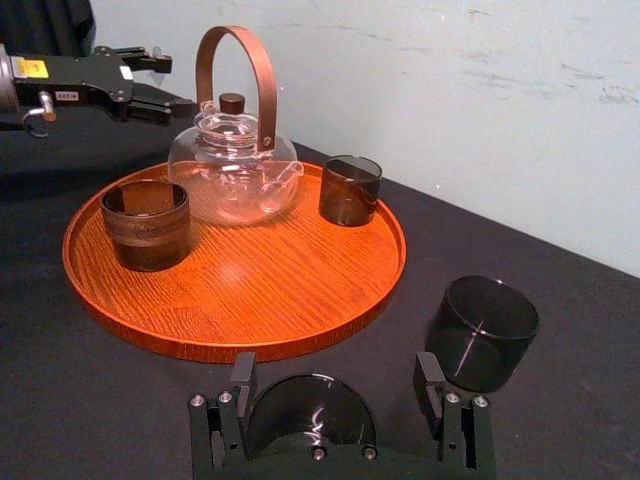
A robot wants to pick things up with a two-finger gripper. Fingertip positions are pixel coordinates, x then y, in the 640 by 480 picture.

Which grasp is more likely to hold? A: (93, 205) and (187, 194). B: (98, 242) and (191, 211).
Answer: B

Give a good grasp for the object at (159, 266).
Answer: [[94, 233], [201, 219]]

